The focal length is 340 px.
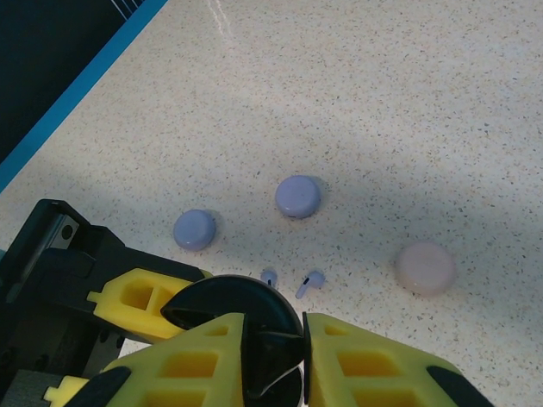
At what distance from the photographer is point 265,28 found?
1.756ft

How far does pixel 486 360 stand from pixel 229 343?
11.30 inches

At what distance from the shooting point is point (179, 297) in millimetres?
107

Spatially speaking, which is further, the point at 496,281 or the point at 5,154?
the point at 5,154

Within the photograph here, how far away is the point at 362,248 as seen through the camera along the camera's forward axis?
13.32 inches

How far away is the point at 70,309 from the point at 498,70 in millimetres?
466

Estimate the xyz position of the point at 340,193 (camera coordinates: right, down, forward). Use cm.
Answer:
(7.6, -1.1, 37.2)

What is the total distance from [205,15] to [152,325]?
61.7 centimetres

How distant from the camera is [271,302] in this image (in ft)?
0.329

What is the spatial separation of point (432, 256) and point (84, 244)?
0.273 m

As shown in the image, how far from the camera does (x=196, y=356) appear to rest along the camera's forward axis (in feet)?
0.227

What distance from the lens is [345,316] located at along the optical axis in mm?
314

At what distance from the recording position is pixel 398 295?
31.0 cm

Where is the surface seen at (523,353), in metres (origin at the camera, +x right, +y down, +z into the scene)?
(0.201, 0.119, 0.265)

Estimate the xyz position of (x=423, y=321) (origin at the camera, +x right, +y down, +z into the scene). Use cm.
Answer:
(13.4, 10.4, 29.5)

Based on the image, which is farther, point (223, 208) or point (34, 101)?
point (34, 101)

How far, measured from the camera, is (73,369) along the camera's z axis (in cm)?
13.6

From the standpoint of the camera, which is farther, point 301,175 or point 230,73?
point 230,73

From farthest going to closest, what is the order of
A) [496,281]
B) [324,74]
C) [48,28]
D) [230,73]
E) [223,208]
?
[48,28] → [230,73] → [324,74] → [223,208] → [496,281]

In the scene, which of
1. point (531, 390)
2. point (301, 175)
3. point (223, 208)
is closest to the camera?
point (531, 390)

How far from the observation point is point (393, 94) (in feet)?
1.346

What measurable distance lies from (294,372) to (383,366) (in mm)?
44

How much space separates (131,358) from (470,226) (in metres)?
0.333
